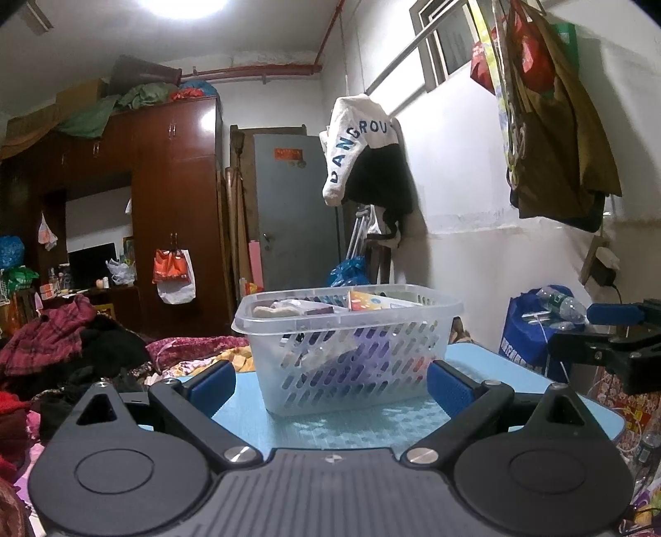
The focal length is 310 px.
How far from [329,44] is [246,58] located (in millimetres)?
939

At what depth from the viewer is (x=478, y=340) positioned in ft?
3.651

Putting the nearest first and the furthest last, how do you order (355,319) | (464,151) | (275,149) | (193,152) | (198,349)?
(355,319), (464,151), (198,349), (193,152), (275,149)

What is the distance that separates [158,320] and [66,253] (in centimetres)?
141.8

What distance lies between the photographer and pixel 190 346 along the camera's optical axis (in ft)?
3.983

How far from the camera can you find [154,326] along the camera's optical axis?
2.272 meters

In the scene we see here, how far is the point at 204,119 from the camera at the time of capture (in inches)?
83.75

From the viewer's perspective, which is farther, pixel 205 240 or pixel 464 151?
pixel 205 240

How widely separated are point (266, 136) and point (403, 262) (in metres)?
1.860

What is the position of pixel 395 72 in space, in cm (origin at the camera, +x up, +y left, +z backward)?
(124.7, -36.5, -138.0)

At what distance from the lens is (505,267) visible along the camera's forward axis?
92.6 cm

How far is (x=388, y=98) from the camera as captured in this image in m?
1.522

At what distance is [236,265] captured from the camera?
2656mm

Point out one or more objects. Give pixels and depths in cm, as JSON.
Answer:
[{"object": "light blue table", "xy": [372, 430], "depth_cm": 31.7}]

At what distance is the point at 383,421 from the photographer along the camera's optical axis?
33.4 cm

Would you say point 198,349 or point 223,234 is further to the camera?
point 223,234

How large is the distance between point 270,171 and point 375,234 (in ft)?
4.903

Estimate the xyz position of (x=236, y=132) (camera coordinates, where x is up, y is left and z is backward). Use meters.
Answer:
(1.604, 0.936, -2.669)
